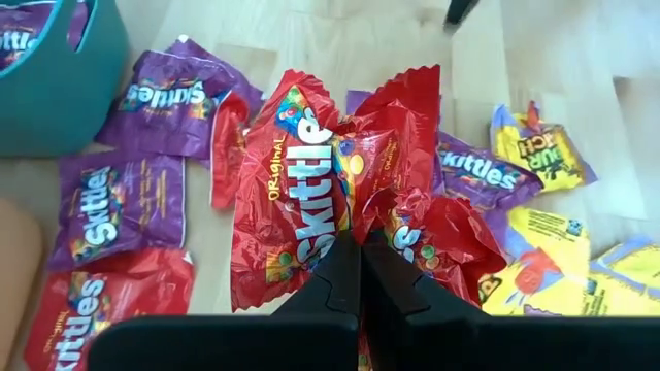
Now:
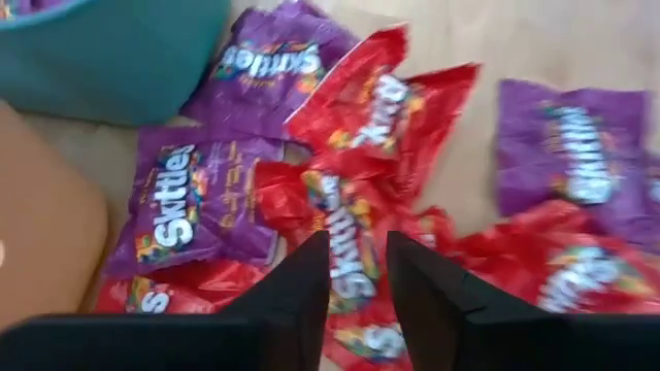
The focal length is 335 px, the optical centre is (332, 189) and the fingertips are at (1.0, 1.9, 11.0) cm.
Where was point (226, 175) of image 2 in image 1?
[140, 186]
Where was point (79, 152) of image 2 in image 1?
[6, 183]
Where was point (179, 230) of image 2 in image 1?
[106, 231]
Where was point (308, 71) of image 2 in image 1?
[197, 102]
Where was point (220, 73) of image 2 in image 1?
[126, 107]
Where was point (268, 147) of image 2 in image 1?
[172, 162]
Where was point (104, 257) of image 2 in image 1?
[43, 261]
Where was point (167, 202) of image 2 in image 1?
[93, 212]
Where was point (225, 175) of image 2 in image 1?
[139, 186]
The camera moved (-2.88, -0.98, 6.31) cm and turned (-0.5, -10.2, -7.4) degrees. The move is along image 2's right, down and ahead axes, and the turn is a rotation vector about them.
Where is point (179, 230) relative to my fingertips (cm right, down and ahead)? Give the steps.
In image 1: (106, 231)
Lens distortion: small
Without the rotation = (106, 231) rotated by (0.5, 10.2, 7.4) degrees = (181, 201)
Disparity in y = 201 - 230 = -29 px
Pixels from centre = 201 - 189 = 12 px
Depth = (focal length * move down - pixels from centre * move ahead) / disparity = (335 * (-0.98) - 12 * 6.31) / (-29) = (-328.3 - 75.72) / (-29) = -404.02 / (-29) = 13.9 cm
Right of the camera = (x - centre x) * depth / focal length = (179 - 332) * 13.9 / 335 = -6.3 cm
Down from the camera = (y - centre y) * depth / focal length = (230 - 189) * 13.9 / 335 = 1.7 cm
From the fingertips = (right, down, depth) - fingertips = (-6.3, 1.7, 13.9) - (1.0, 1.9, 11.0) = (-7.3, -0.2, 2.9) cm
Between the fingers? no
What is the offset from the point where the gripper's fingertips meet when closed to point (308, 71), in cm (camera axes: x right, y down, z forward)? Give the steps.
In image 1: (197, 102)
Lens distortion: small
Without the rotation = (197, 102) rotated by (0.5, 10.2, 7.4) degrees = (274, 91)
Disparity in x = 274 - 308 = -34 px
Pixels from centre = 274 - 332 = -58 px
Depth = (focal length * move right - pixels from centre * move ahead) / disparity = (335 * (-2.88) - (-58) * 6.31) / (-34) = (-964.8 - (-365.98)) / (-34) = -598.82 / (-34) = 17.6 cm
Right of the camera = (x - centre x) * depth / focal length = (308 - 332) * 17.6 / 335 = -1.3 cm
Down from the camera = (y - centre y) * depth / focal length = (71 - 189) * 17.6 / 335 = -6.2 cm
From the fingertips = (right, down, depth) - fingertips = (-1.3, -6.2, 17.6) - (1.0, 1.9, 11.0) = (-2.3, -8.1, 6.6) cm
Between the fingers? no
